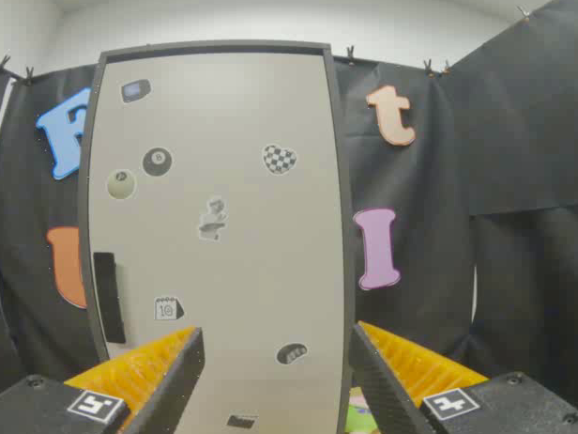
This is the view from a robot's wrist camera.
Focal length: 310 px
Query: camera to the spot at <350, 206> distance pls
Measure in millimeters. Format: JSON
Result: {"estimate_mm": 407}
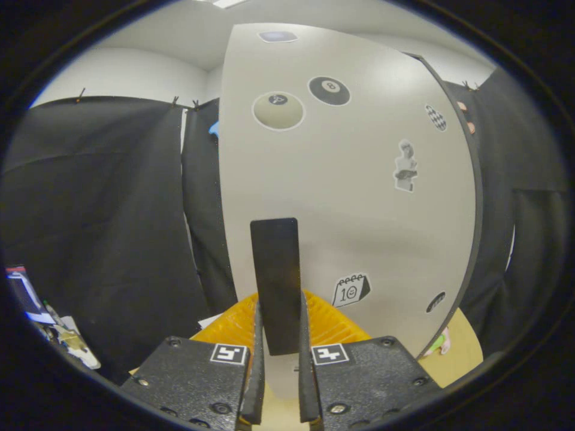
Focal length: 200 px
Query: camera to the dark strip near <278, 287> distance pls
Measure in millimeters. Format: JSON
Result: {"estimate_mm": 123}
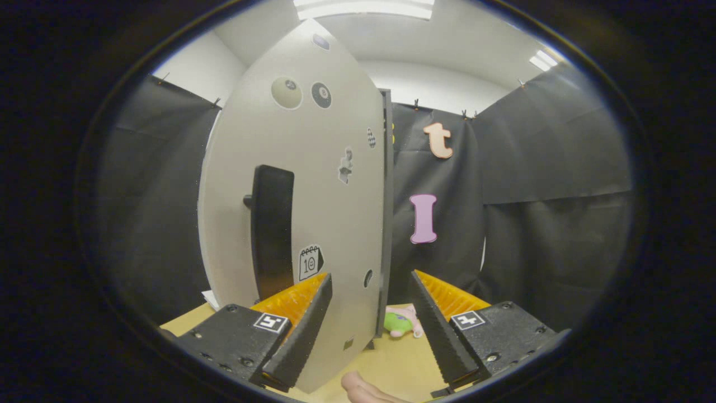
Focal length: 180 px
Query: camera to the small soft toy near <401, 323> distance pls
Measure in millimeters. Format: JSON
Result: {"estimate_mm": 545}
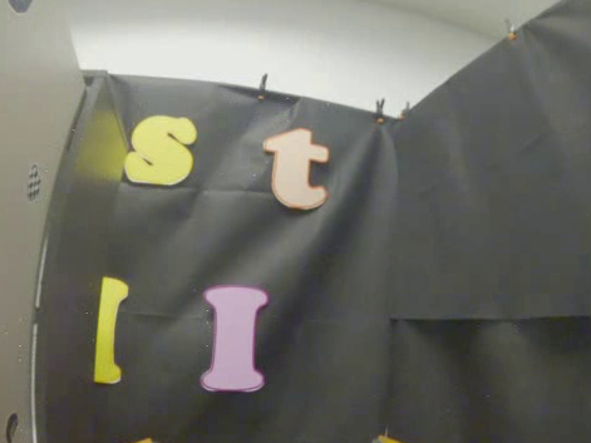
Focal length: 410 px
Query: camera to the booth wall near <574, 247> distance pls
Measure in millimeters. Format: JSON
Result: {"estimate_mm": 599}
